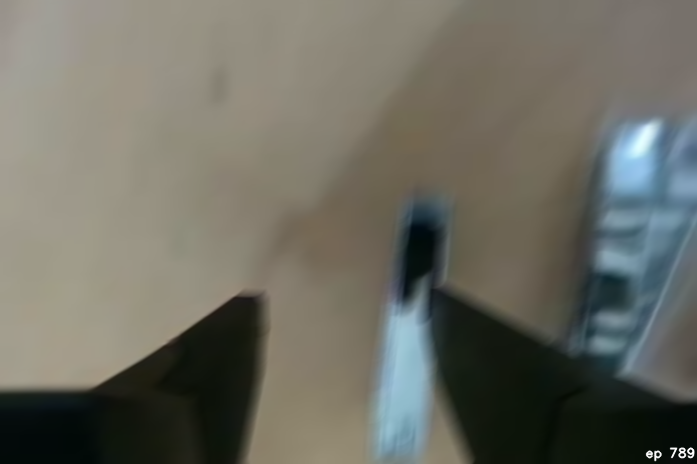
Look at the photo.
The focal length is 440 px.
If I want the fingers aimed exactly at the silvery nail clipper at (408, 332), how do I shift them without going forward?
2cm right, 2cm down
